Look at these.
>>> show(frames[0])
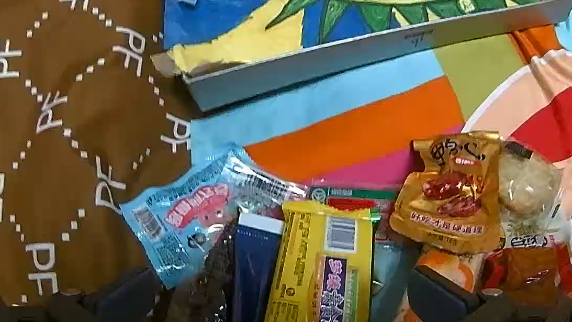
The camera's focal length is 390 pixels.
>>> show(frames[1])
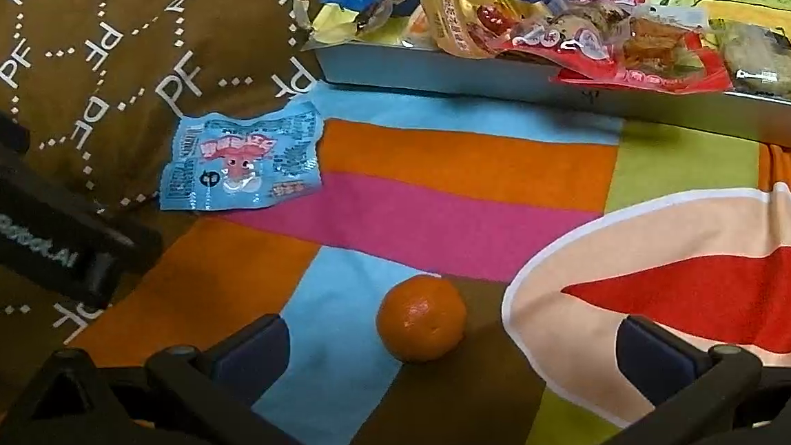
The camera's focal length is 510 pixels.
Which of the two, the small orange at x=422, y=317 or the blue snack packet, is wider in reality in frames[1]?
the blue snack packet
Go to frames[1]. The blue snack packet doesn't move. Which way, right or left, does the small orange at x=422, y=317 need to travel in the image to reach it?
left
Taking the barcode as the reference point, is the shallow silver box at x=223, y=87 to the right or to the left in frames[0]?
left
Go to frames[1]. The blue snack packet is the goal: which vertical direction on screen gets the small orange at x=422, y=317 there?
up
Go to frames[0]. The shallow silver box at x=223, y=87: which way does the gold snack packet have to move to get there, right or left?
left
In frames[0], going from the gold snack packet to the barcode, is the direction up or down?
up
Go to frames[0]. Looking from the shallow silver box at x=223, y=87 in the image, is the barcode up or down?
down
